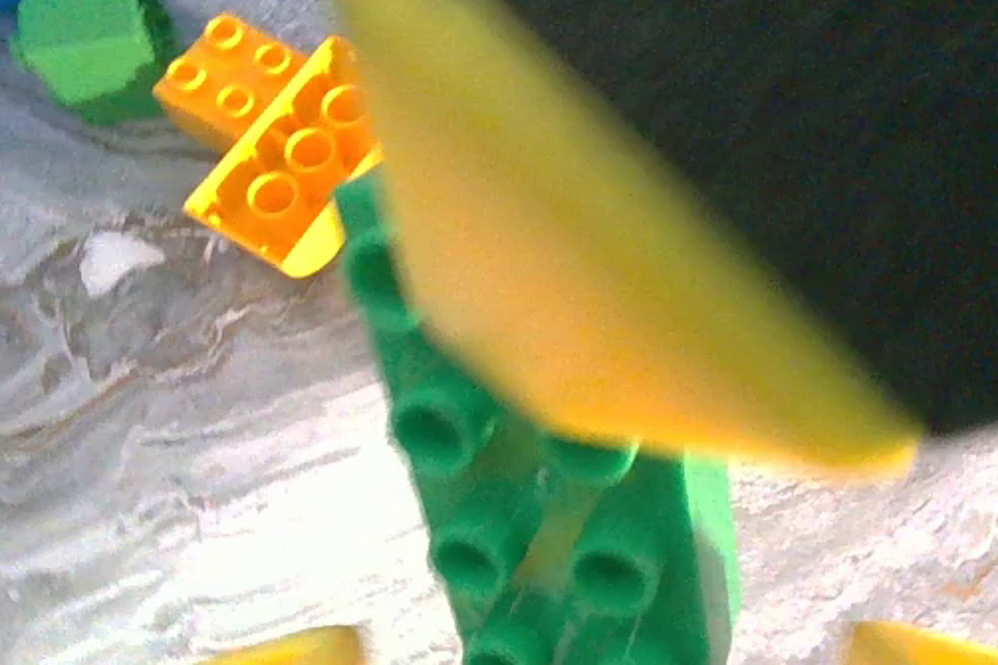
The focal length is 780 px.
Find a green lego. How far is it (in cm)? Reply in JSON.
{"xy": [94, 36], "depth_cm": 19.7}
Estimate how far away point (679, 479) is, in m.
0.072
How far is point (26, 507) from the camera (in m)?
0.193
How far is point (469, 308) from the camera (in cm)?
5.2
